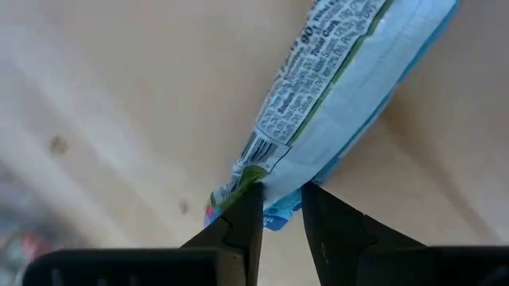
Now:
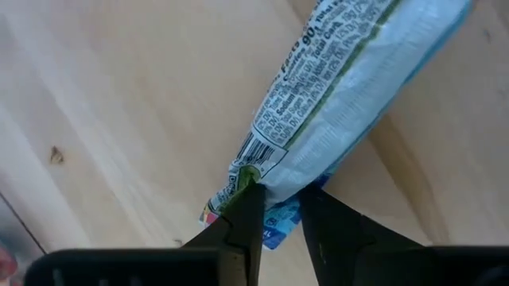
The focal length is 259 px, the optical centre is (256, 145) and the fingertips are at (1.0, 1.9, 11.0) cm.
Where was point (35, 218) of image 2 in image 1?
[57, 204]
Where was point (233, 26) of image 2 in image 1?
out of view
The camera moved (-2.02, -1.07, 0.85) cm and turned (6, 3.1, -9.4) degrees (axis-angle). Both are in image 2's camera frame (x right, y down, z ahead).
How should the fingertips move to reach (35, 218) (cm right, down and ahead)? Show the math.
Same point in image 1: (57, 204)
Lens distortion: small
Without the rotation = (57, 204) rotated by (-6, -3.1, 9.4) degrees = (19, 199)
Shift in y = 199 - 218 = -19 px
Pixels from centre = 199 - 145 = 54 px
Depth = (focal length * move down - pixels from centre * move ahead) / shift = (259 * (-1.07) - 54 * 0.85) / (-19) = (-277.13 - 45.9) / (-19) = -323.03 / (-19) = 17.0 cm
Right of the camera ≈ -14.8 cm
Down from the camera ≈ 4.8 cm
Offset = (right, down, depth) - fingertips = (-14.8, 4.8, 17.0) - (1.0, 1.9, 11.0) = (-15.8, 2.9, 6.0) cm
Between the fingers? no
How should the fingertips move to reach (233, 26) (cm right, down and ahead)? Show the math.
Same point in image 1: out of view, so can't triangulate
Estimated depth ≈ 9.0 cm
Right of the camera = (x - centre x) * depth / focal length = (233 - 256) * 9.0 / 259 = -0.8 cm
Down from the camera = (y - centre y) * depth / focal length = (26 - 145) * 9.0 / 259 = -4.1 cm
Offset = (right, down, depth) - fingertips = (-0.8, -4.1, 9.0) - (1.0, 1.9, 11.0) = (-1.8, -6.0, -2.0) cm
Between the fingers? no
